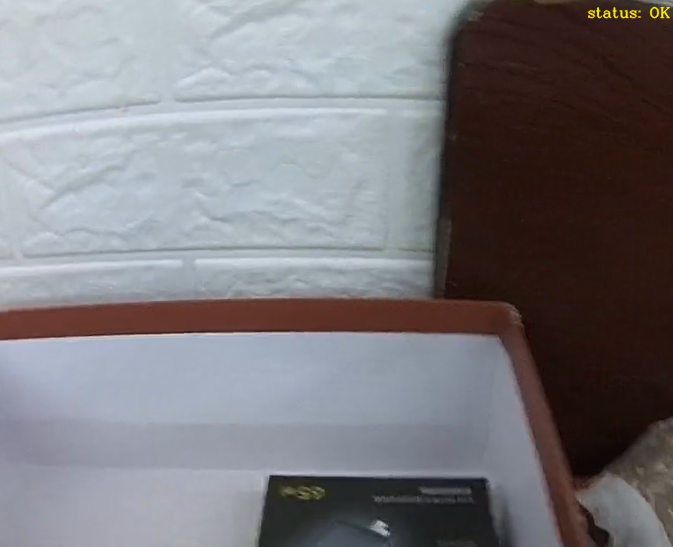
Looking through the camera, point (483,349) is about 12.0 in away.
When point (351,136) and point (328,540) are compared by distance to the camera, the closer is point (328,540).
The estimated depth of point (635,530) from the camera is 9.8 in.
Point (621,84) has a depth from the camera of 10.0 in.
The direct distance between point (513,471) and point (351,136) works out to 6.4 in.
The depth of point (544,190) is 11.1 in.
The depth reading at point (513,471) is 10.1 in.
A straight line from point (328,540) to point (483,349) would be 4.6 in long.
